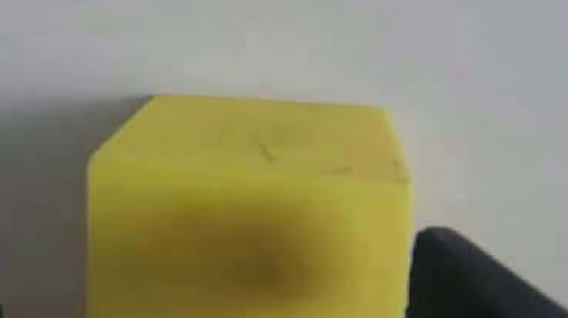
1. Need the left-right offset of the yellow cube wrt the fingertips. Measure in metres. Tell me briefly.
Maybe 0.009 m right.
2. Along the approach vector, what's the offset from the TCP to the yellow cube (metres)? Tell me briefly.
Something like 0.021 m.
